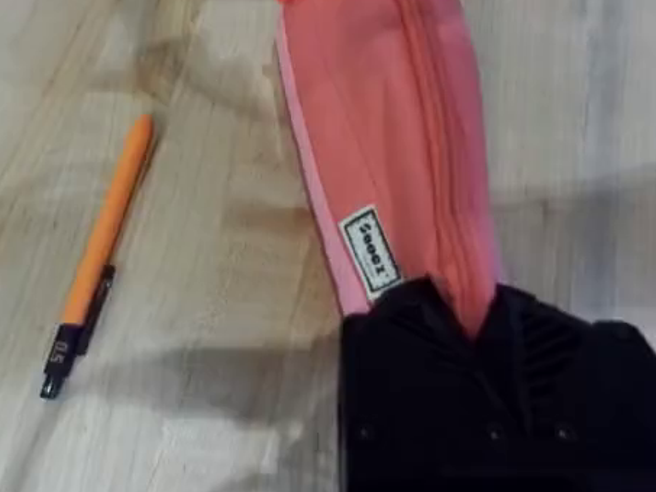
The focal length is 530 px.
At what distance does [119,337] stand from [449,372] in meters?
0.170

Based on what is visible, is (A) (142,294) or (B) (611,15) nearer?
(A) (142,294)

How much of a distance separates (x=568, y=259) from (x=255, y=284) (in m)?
0.163

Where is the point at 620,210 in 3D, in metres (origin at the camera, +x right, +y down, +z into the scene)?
(0.160, -0.019, 0.288)

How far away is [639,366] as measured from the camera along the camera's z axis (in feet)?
0.452

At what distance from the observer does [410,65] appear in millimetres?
206

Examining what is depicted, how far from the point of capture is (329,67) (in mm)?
216

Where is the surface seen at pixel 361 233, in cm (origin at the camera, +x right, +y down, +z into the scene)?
(1.4, -0.5, 22.6)

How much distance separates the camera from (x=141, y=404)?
23.8 centimetres

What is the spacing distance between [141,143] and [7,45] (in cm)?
10.1

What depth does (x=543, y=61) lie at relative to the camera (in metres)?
0.315

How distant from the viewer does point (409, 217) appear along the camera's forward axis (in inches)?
8.01

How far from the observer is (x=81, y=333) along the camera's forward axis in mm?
239

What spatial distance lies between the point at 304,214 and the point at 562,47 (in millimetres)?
191

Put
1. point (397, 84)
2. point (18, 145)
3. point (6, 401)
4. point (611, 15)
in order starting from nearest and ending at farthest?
point (397, 84) → point (6, 401) → point (18, 145) → point (611, 15)

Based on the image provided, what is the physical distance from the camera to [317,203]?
0.817 feet

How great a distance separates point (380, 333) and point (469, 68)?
117 mm

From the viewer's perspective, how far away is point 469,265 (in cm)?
18.1

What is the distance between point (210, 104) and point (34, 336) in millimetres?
146

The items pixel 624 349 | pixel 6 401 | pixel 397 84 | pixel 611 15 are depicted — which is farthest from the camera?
pixel 611 15

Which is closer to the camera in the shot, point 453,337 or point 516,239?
point 453,337

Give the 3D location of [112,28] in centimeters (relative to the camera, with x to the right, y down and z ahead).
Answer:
(-12.2, -12.3, 29.9)

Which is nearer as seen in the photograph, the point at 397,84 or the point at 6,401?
the point at 397,84
